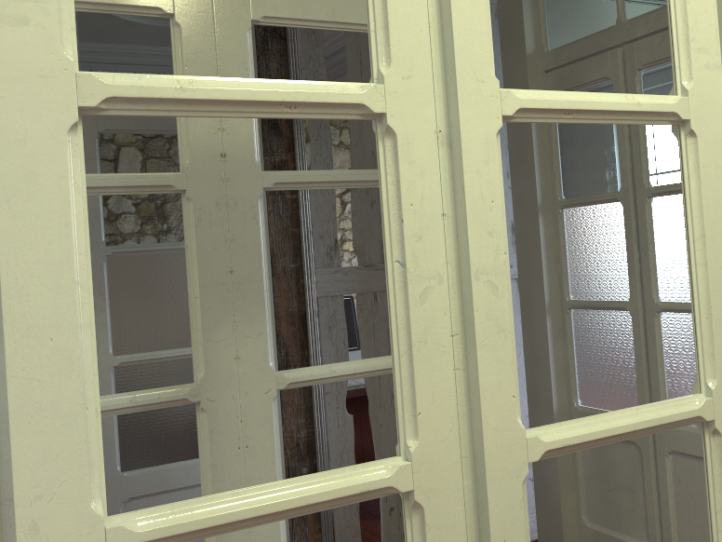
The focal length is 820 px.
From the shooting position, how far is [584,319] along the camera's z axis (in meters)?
3.43

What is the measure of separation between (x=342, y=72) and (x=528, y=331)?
133 inches

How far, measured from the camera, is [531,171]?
11.5 ft

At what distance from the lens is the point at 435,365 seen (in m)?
0.97

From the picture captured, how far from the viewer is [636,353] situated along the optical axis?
124 inches

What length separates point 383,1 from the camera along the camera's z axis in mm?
957

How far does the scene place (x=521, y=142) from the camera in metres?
3.57

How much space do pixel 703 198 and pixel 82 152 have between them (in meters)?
0.86

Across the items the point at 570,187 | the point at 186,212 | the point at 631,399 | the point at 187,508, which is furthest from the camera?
the point at 570,187

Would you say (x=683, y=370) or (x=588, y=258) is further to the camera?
(x=588, y=258)

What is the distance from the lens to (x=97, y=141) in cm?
311

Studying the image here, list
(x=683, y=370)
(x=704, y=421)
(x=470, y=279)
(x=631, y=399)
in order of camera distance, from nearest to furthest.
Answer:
(x=470, y=279), (x=704, y=421), (x=683, y=370), (x=631, y=399)

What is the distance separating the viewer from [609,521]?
3.40 metres

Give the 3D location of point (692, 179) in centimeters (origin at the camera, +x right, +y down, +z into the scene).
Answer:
(49, -13, 118)

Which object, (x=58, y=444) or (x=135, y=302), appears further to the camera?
(x=135, y=302)

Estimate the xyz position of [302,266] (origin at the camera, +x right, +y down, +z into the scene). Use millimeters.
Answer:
(-242, -18, 3459)

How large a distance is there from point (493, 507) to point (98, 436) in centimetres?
47

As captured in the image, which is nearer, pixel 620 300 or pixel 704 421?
pixel 704 421

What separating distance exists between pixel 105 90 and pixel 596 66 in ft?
9.08

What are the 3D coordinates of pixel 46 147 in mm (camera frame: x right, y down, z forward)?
(-297, -117, 789)

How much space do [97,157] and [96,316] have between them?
23.1 inches

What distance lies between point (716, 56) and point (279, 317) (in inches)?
95.9

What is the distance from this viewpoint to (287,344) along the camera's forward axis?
135 inches
